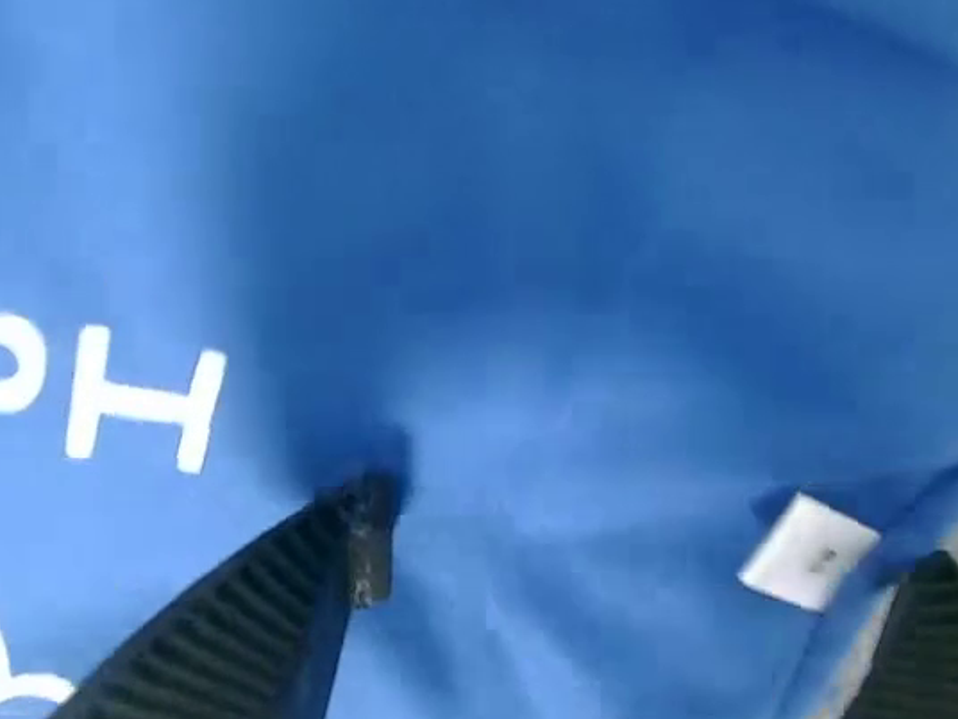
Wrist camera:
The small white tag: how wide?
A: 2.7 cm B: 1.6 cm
B: 1.6 cm
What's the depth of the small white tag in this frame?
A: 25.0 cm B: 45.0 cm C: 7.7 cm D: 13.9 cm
D: 13.9 cm
